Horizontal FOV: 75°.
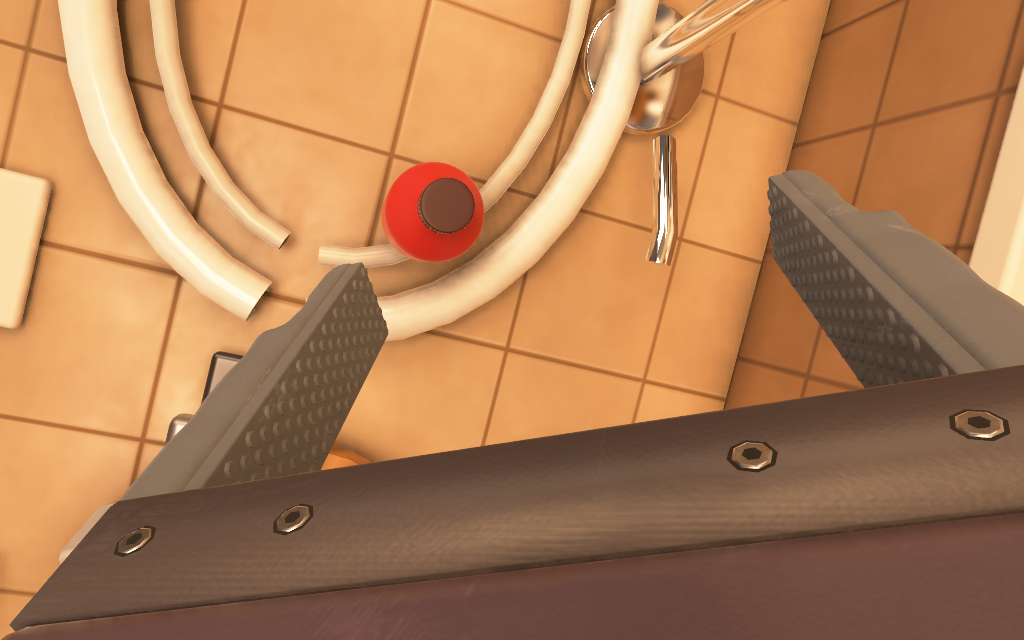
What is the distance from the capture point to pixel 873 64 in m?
0.527

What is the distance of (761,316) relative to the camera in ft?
1.942

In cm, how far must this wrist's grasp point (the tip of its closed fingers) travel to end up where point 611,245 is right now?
40.2

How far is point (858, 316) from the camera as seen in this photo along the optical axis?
0.118m

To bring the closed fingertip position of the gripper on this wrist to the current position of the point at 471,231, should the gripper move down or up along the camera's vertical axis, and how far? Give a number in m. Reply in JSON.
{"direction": "up", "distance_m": 0.041}

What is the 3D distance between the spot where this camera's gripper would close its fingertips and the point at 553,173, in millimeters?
374

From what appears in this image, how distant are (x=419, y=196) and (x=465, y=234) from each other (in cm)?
4.5

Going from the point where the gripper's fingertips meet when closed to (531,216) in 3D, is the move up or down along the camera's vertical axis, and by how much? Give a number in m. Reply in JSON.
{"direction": "up", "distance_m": 0.066}

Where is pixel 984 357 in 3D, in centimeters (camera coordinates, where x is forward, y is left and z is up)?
(8.6, -6.2, -0.5)

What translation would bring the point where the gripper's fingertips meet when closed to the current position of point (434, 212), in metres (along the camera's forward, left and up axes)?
(0.195, 0.059, 0.045)

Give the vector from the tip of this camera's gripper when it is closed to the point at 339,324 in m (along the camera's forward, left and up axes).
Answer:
(-0.018, 0.058, -0.018)

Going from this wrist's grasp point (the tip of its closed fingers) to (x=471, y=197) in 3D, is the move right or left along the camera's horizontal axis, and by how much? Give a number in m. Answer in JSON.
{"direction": "left", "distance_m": 0.038}

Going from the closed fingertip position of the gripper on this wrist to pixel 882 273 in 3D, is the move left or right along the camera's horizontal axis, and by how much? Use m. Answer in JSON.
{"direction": "right", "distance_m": 0.049}

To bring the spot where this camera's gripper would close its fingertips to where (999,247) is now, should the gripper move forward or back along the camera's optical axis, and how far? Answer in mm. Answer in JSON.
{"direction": "forward", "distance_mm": 191}

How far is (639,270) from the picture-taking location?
0.585 m

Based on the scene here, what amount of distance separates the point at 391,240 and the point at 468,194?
0.334 ft

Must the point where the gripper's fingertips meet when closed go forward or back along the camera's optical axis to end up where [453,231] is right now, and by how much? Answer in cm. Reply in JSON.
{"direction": "forward", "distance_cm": 19.8}

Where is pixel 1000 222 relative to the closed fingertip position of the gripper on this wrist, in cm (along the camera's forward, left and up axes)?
(19.4, -26.5, 3.9)

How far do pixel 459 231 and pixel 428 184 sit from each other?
35 mm

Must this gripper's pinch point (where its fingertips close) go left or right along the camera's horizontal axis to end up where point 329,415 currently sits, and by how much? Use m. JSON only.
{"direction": "left", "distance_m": 0.056}
